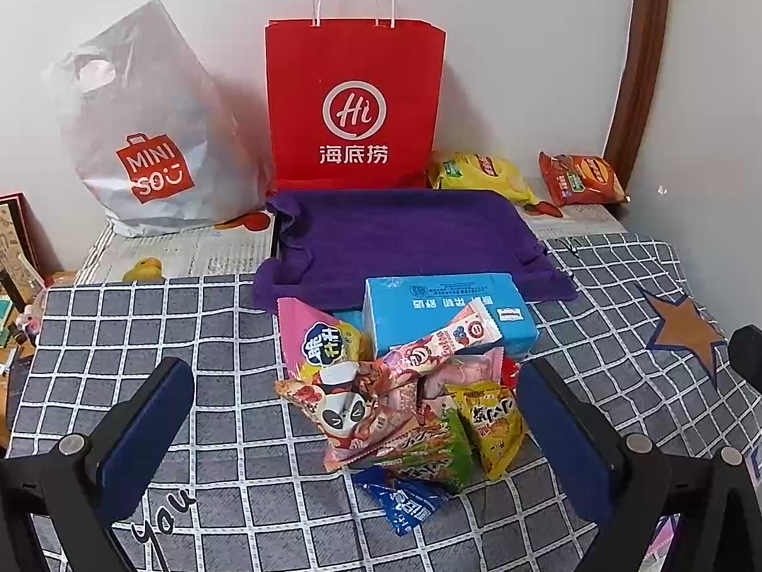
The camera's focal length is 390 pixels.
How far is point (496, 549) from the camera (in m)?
0.217
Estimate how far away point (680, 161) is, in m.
0.532
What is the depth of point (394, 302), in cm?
35.1
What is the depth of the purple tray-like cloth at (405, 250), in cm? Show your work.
True size: about 34.8 cm
Edges: (271, 252), (546, 249)
Size in pixels = sqrt((546 - 271)^2 + (252 - 249)^2) = 275 px
Depth = focal length * true size / size in pixels = 390 * 34.8 / 275 = 49.4 cm
